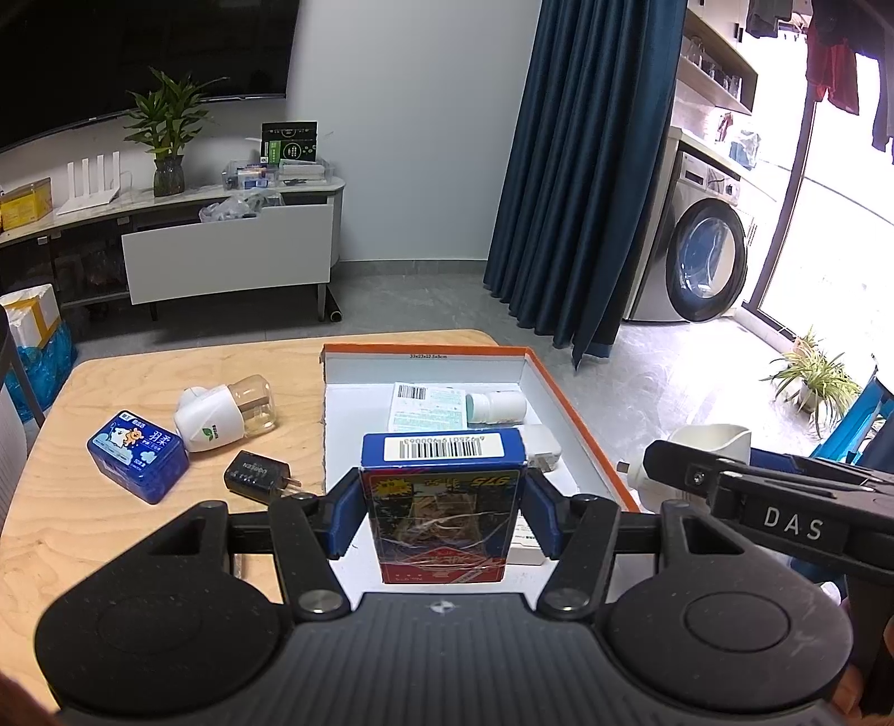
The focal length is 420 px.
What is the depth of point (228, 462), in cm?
32.4
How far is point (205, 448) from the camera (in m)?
0.314
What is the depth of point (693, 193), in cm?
141.6
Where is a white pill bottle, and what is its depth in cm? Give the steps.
Position in the image: (497, 407)
Edge pixels: (466, 408), (526, 406)
Size in pixels = sqrt((526 - 466)^2 + (408 - 406)^2) = 60 px
Actual size ≈ 6.1 cm
Depth = focal length * actual size / size in pixels = 420 * 6.1 / 60 = 42.7 cm
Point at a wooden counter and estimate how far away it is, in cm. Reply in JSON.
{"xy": [112, 536], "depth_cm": 23.2}
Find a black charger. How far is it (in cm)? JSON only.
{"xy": [254, 474], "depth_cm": 29.5}
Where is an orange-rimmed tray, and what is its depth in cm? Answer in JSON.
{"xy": [552, 410], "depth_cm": 41.3}
